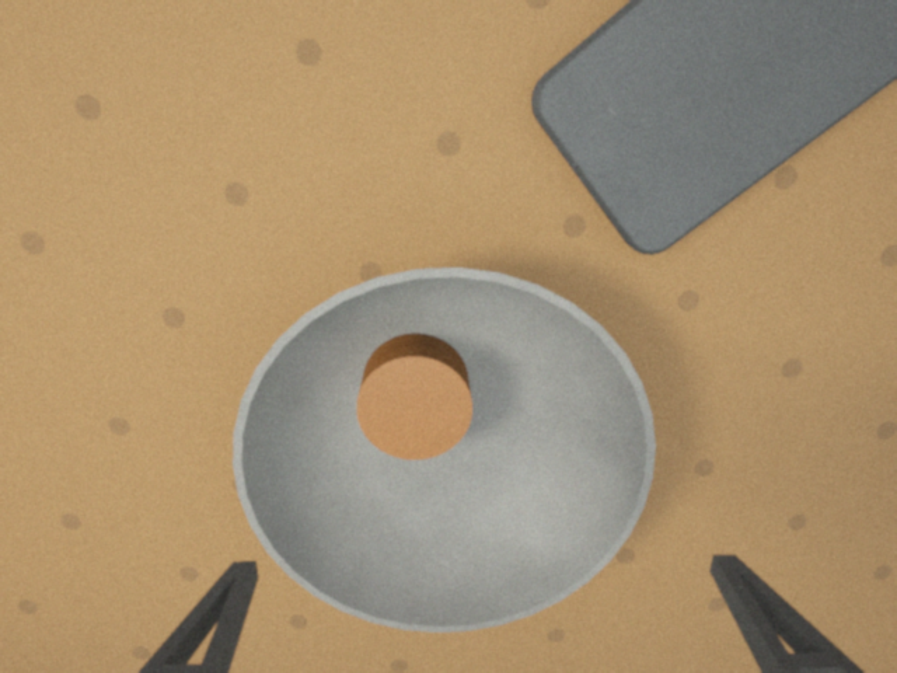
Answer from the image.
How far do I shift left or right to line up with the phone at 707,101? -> Right 3.1 in.
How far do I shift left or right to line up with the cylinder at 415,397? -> Left 0.6 in.
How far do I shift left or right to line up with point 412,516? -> Left 0.8 in.
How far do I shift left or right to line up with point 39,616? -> Left 7.4 in.
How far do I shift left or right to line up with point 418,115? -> Left 0.6 in.
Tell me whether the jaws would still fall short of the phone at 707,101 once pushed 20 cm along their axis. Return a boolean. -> False
